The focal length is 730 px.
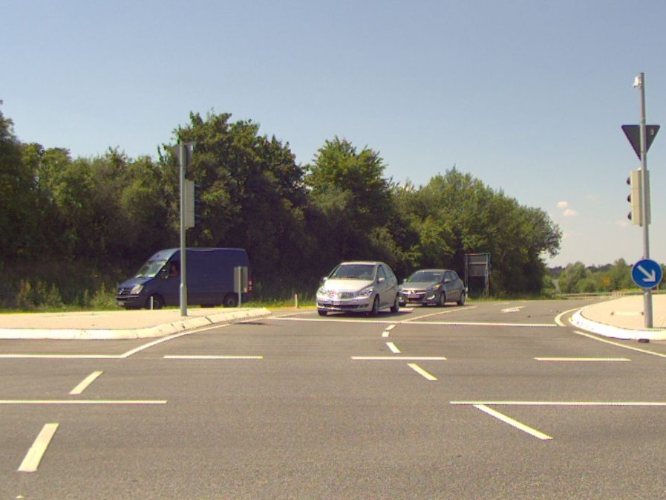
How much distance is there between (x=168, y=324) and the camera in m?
15.2

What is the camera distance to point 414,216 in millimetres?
59140

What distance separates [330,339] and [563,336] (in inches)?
177

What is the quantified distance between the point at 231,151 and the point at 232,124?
3879 mm

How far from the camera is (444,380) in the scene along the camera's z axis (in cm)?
902

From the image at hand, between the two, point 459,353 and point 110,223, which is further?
point 110,223

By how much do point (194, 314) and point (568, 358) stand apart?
30.2ft

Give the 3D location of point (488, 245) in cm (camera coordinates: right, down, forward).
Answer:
(1473, -41, 7005)

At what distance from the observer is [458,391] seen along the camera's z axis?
27.4 feet

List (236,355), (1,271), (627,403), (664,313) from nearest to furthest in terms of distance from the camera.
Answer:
1. (627,403)
2. (236,355)
3. (664,313)
4. (1,271)

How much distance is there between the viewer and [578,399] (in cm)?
798

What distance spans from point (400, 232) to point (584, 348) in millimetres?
46036

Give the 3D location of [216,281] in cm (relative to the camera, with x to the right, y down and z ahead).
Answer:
(-494, 130, 3082)

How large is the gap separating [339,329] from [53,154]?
29.6 meters

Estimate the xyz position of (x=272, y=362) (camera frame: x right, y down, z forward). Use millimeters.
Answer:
(-852, 1517, 10263)

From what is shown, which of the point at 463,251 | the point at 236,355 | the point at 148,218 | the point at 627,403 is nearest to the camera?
the point at 627,403

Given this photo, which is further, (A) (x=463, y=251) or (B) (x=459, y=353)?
(A) (x=463, y=251)

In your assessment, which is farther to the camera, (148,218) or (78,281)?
(148,218)

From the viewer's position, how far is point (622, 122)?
15692 mm

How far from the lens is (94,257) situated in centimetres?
3691

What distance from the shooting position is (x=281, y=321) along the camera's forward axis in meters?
16.5

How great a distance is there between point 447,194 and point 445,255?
7.38 metres

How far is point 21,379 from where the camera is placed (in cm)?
872
